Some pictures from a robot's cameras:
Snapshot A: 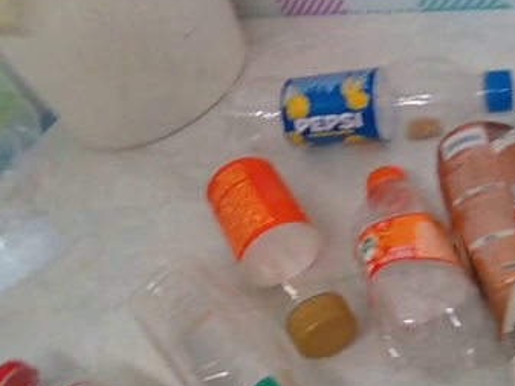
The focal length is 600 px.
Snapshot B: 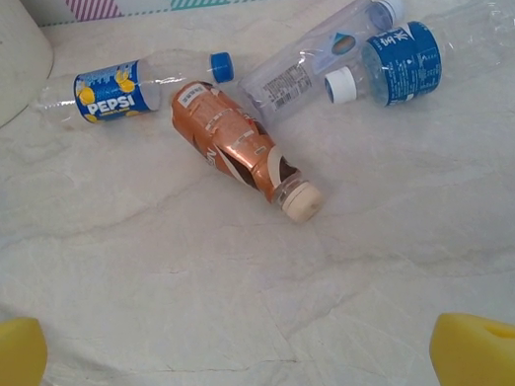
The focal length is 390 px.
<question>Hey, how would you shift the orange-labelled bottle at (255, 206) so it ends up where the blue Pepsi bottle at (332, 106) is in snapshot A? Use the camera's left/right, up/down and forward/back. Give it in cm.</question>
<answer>right by 5.5; up by 7.6; forward by 6.0</answer>
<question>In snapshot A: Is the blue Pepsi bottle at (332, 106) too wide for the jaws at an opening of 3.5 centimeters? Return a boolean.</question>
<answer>True</answer>
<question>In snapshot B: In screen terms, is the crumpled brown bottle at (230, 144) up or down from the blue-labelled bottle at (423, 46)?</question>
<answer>down</answer>
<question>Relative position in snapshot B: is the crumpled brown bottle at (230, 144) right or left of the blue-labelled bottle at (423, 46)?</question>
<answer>left</answer>
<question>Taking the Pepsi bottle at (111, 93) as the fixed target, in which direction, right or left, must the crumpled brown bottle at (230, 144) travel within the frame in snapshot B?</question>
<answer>left</answer>
